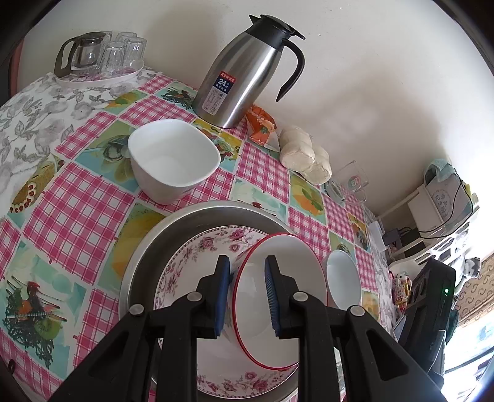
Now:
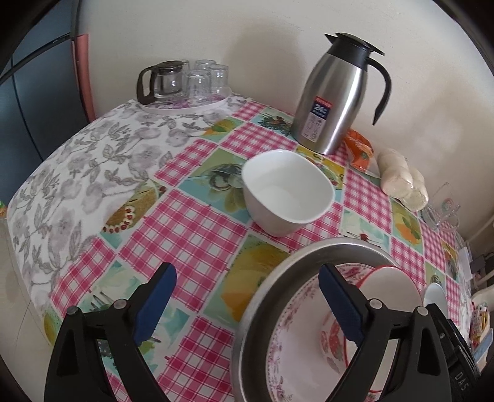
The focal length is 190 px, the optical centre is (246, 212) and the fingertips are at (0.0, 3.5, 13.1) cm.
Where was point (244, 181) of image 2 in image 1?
[129, 149]
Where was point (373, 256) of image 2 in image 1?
[260, 220]
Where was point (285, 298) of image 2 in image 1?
[164, 261]
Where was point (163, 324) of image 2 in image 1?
[66, 301]
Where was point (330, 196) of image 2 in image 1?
[216, 163]
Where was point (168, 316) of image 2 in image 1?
[68, 292]
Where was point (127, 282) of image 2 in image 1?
[31, 261]
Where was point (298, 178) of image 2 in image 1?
[186, 146]
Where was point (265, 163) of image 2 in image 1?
[153, 132]
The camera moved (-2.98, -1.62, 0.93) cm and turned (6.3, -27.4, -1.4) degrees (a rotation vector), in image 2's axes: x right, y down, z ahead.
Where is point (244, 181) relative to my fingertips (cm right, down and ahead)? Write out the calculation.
In image 1: (129, 149)
Lens distortion: too large to triangulate
Depth ≈ 20.6 cm
Right of the camera = (x − centre x) × depth / focal length = (244 − 246) × 20.6 / 190 = -0.2 cm
Down from the camera = (y − centre y) × depth / focal length = (181 − 212) × 20.6 / 190 = -3.4 cm
From the fingertips = (right, down, depth) − fingertips = (-0.2, -3.4, 20.6) − (0.0, 3.5, 13.1) = (-0.2, -6.9, 7.5) cm
Between the fingers? no
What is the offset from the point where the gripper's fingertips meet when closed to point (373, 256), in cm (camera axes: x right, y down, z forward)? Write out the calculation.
In image 1: (260, 220)
Lens distortion: too large to triangulate
Depth ≈ 17.7 cm
Right of the camera ≈ 14.6 cm
Down from the camera ≈ 5.0 cm
From the fingertips = (right, down, depth) − fingertips = (14.6, 5.0, 17.7) − (0.0, 3.5, 13.1) = (14.6, 1.5, 4.6) cm
Between the fingers? no
